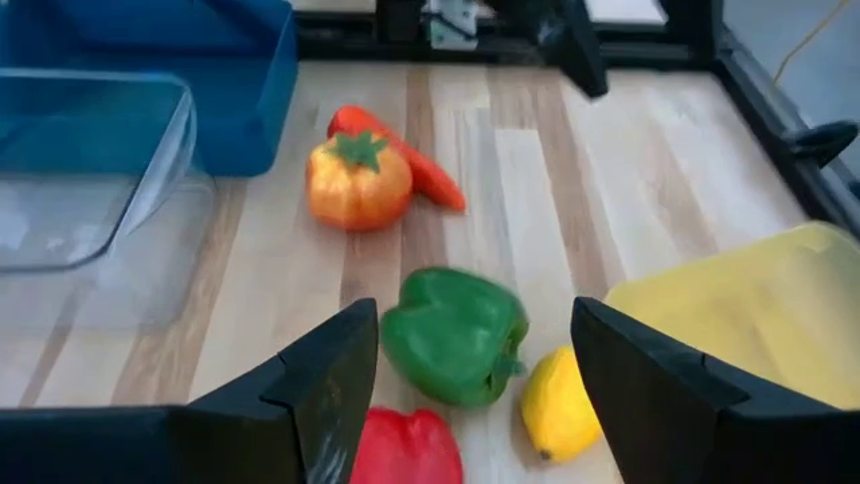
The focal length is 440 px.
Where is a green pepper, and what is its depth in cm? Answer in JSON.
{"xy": [454, 324], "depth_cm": 23.5}
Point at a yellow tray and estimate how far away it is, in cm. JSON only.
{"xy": [759, 304], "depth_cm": 32.8}
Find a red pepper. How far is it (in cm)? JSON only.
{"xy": [407, 445], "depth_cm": 20.1}
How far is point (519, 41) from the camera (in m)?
0.50
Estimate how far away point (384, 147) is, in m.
0.32
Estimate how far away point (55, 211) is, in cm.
34.9
